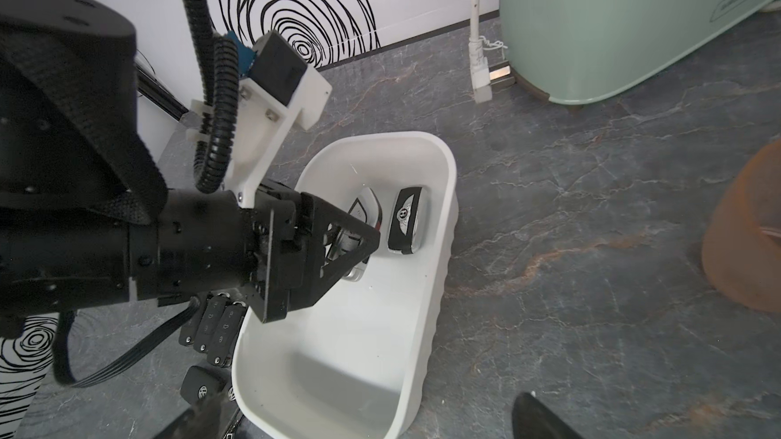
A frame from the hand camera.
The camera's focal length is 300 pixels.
[INFO] the black flip key at <221, 347> lateral offset from the gripper axis: 7 in left
[INFO] remaining stroke from fingertips to the black flip key at <221, 347>: 7 in
